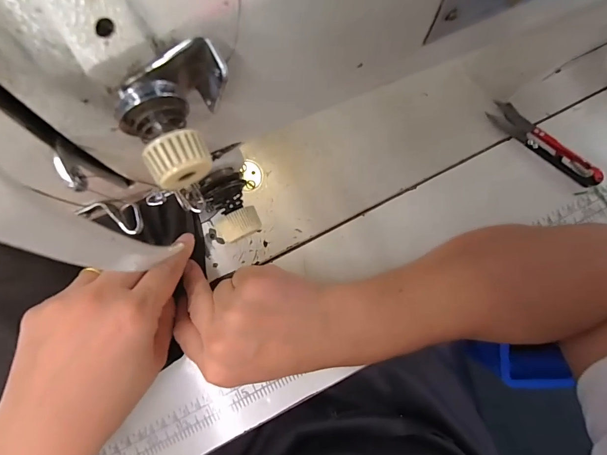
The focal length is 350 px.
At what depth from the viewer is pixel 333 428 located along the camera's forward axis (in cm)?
38.5

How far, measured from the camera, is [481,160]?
11.91 inches

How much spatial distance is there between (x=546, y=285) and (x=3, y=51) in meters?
0.284

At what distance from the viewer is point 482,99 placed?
1.010 ft

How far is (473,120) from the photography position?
1.006 feet

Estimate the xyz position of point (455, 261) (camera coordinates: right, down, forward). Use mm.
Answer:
(104, 23, 243)

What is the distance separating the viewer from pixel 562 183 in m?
0.306

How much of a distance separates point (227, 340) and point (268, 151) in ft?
0.534

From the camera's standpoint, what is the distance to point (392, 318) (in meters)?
0.230

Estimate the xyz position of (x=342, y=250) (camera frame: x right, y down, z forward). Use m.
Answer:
(0.032, 0.019, 0.292)

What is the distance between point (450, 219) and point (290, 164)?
14.4cm

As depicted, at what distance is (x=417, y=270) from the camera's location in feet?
0.778

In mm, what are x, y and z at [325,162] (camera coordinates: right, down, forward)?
(19, -56, 300)

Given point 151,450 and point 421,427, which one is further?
point 421,427

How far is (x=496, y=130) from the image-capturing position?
1.010ft

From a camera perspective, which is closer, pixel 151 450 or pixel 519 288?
pixel 519 288

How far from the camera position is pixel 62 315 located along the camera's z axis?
0.644ft

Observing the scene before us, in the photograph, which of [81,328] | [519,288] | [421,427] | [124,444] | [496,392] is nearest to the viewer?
[81,328]

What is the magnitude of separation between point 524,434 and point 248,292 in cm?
66.5

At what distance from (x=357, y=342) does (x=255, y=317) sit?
0.070 m

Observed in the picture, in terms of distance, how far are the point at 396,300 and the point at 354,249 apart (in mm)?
71

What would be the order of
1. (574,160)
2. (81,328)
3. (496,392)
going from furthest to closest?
1. (496,392)
2. (574,160)
3. (81,328)

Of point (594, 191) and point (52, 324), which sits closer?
point (52, 324)
